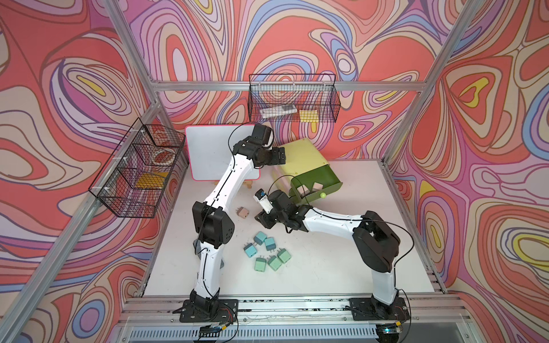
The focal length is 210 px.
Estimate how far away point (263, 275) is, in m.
0.83
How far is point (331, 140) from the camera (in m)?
1.16
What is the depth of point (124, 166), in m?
0.72
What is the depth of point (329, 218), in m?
0.59
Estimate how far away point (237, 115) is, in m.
1.04
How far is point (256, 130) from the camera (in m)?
0.69
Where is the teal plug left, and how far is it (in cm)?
(249, 248), 87.4 cm
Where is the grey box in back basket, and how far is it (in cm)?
(284, 109), 90.1 cm
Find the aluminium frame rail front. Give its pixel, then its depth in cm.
(163, 309), 76.2 cm
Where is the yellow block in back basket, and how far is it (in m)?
(306, 114), 0.923 m
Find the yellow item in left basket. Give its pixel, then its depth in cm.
(145, 180), 72.8 cm
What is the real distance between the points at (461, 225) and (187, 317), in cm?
103.0
